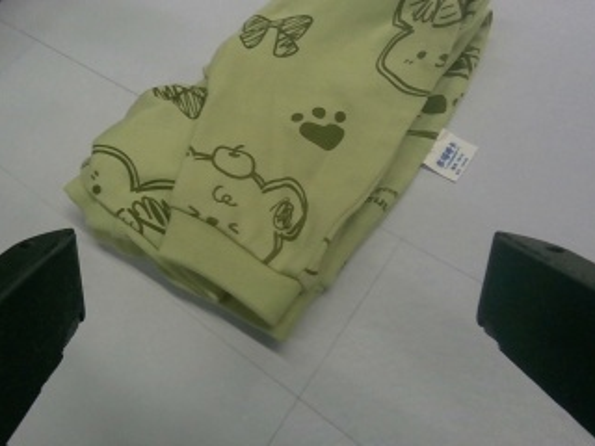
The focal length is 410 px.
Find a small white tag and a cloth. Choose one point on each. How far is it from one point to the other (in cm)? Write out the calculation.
Small white tag: at (450, 155), depth: about 21.6 cm
Cloth: at (251, 170), depth: about 20.0 cm
Gap across the image: about 10.8 cm
Depth gap = 21.6 - 20.0 = 1.6 cm
Distance = sqrt(gap across the image^2 + depth gap^2) = sqrt(10.8^2 + 1.6^2) = 10.9 cm
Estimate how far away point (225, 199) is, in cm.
19.1
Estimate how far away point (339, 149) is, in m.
0.206
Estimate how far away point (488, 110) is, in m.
0.226
